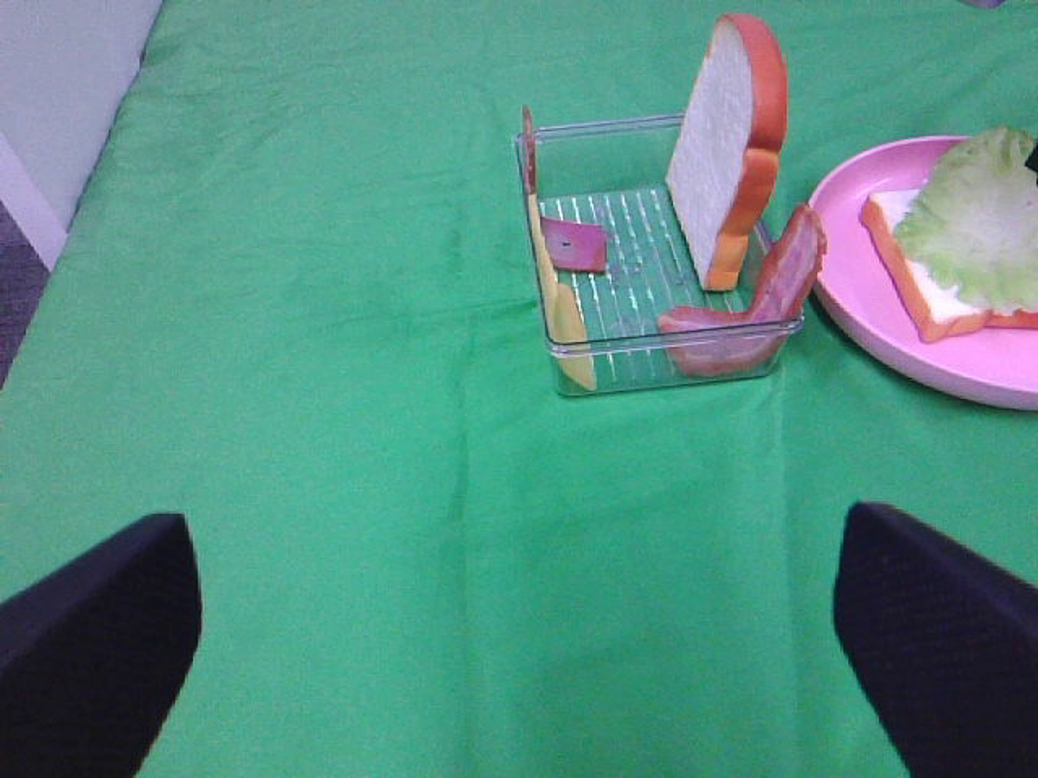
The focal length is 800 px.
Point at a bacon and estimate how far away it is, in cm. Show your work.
Location: (790, 268)
Opposite edges: (678, 367), (824, 249)
Span in pixels = sqrt((824 - 678)^2 + (367 - 249)^2) = 188 px
Actual span ≈ 9.6 cm
Distance = focal length * actual span / span in pixels = 800 * 9.6 / 188 = 40.9 cm
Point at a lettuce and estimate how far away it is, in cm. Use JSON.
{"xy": [970, 222], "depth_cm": 47.9}
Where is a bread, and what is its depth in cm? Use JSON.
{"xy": [722, 170], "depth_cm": 44.8}
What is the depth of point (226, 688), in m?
0.354
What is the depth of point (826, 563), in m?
0.378
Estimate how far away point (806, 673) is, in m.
0.347
